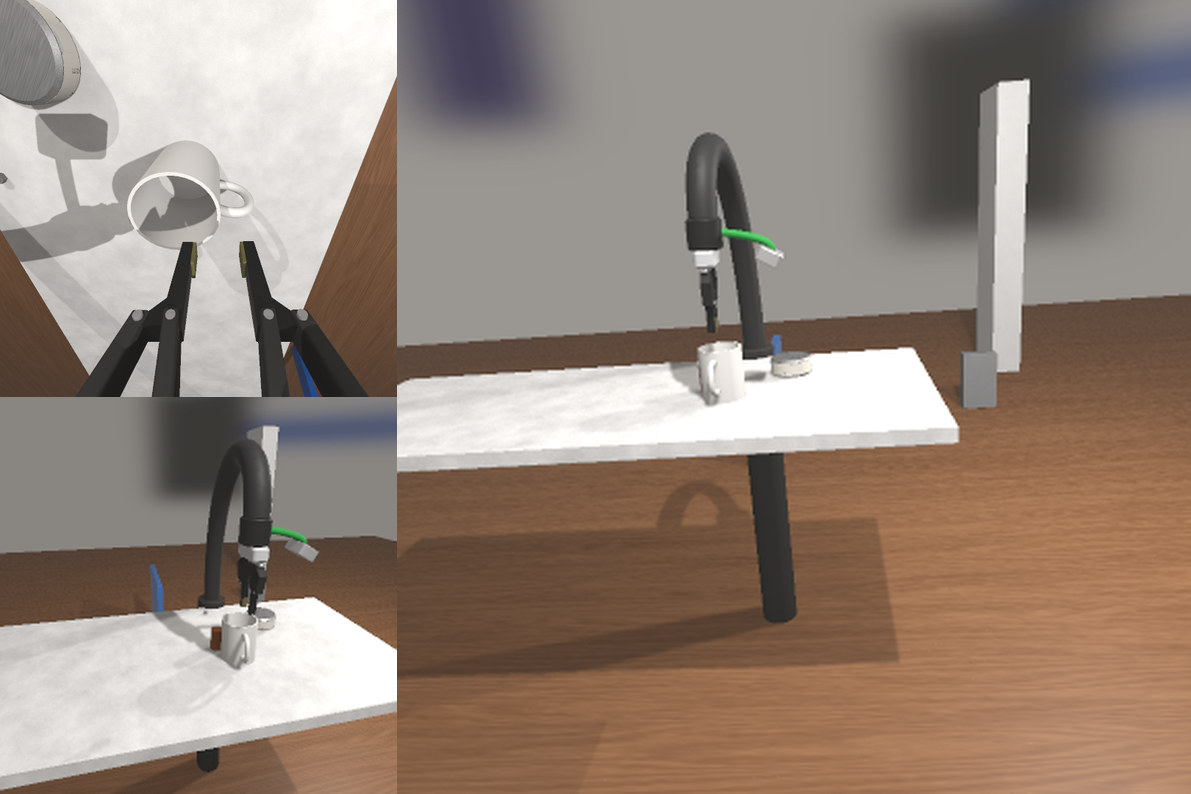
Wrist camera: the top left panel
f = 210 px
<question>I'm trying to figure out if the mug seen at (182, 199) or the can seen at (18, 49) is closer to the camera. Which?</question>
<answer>the can</answer>
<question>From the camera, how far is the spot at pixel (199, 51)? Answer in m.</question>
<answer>0.200 m</answer>
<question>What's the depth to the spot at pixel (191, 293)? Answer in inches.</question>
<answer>15.0 in</answer>
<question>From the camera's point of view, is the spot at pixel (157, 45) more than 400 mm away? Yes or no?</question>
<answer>no</answer>
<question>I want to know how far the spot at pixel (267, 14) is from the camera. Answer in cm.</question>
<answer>18.1 cm</answer>
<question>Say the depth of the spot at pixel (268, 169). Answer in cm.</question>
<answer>25.2 cm</answer>
